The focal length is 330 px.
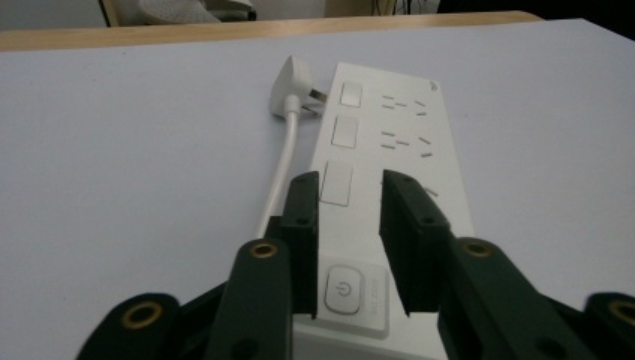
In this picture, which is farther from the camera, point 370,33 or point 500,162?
point 370,33

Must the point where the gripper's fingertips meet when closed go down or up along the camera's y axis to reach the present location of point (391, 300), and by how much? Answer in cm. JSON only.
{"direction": "down", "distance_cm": 3.9}

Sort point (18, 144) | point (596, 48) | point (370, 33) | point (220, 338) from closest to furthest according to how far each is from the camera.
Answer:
point (220, 338)
point (18, 144)
point (370, 33)
point (596, 48)

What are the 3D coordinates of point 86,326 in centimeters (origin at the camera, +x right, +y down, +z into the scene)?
(-9.2, 5.8, 12.9)

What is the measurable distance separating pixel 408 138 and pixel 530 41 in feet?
1.212

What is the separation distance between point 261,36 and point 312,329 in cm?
34.6

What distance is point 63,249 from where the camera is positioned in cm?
14.9

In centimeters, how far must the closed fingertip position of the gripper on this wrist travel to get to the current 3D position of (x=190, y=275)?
8.5

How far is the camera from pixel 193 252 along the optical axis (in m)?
0.157

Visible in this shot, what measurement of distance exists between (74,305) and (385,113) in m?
0.195

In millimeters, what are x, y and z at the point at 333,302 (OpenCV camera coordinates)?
(6, 45, 119)

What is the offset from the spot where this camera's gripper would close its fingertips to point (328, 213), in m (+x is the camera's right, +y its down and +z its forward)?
(-0.004, 0.008, 0.039)

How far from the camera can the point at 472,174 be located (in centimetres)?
22.4

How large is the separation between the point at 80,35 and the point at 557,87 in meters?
0.502

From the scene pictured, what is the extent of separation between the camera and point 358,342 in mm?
114

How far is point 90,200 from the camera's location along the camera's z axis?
170mm

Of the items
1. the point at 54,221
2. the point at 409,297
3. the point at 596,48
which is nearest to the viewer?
the point at 409,297

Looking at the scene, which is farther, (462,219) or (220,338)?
(462,219)

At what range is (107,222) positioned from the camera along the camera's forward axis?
16.2cm

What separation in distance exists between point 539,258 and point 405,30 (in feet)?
1.052

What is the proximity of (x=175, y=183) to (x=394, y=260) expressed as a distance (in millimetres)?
142

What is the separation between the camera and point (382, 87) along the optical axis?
0.795 ft

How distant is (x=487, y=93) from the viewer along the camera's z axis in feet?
1.024

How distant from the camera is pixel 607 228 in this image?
0.668 feet

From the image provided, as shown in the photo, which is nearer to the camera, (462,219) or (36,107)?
(462,219)

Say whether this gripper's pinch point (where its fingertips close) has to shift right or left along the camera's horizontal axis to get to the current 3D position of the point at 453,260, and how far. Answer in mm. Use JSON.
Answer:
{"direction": "right", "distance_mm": 19}

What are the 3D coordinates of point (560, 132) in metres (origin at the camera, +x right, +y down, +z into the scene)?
(0.210, -0.041, 0.279)
